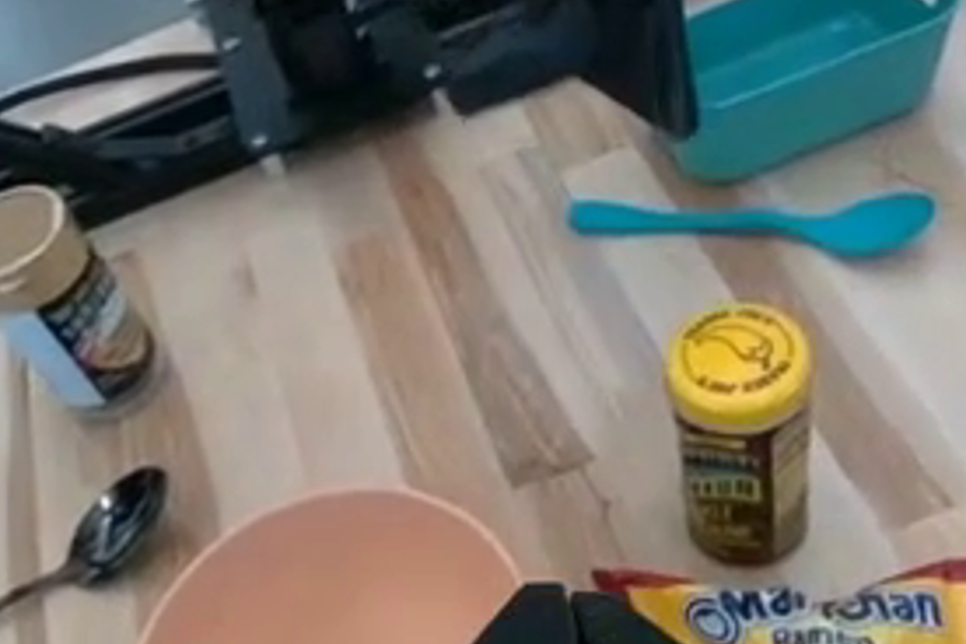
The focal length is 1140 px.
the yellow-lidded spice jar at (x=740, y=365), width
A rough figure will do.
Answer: It's about 4 centimeters across.
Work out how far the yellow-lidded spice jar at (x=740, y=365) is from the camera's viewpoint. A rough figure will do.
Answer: I'd say 38 centimeters.
